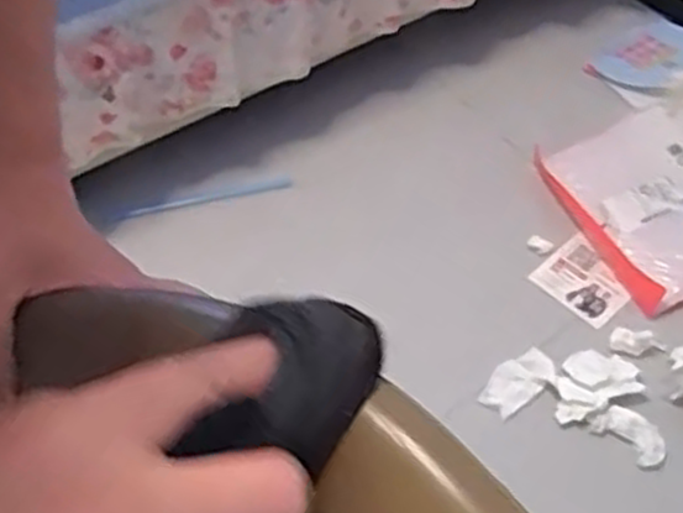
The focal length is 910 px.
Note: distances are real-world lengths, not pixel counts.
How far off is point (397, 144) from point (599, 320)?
475mm

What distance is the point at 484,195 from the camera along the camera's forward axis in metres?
1.494

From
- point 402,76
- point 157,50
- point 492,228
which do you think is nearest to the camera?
point 157,50

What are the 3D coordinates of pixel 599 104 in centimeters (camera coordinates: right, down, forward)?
(46.2, -27.2, 159.9)

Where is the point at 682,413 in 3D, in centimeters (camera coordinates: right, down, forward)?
(48.0, 22.1, 124.1)

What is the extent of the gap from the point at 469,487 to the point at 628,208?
1.273m

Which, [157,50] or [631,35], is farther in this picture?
[631,35]

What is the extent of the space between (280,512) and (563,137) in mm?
1389

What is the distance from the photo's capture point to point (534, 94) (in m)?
1.620

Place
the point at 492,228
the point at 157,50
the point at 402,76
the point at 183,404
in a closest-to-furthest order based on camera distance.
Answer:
the point at 183,404
the point at 157,50
the point at 492,228
the point at 402,76

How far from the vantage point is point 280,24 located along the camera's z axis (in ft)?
4.565

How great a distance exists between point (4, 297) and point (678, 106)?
4.739 feet

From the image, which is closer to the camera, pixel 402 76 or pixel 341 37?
pixel 341 37

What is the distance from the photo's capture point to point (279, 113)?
163.5 centimetres

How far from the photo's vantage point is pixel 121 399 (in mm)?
241

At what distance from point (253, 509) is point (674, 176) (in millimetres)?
1364

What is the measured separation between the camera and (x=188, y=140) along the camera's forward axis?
1544 millimetres

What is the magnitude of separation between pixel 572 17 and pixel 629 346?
2.471ft

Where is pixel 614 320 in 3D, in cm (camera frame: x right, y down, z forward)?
(41.2, 9.7, 134.1)

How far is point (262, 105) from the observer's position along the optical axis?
164.8cm

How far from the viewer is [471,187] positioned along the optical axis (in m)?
1.503

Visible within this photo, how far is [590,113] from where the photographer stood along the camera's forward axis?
1578 mm

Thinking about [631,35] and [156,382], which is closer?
[156,382]
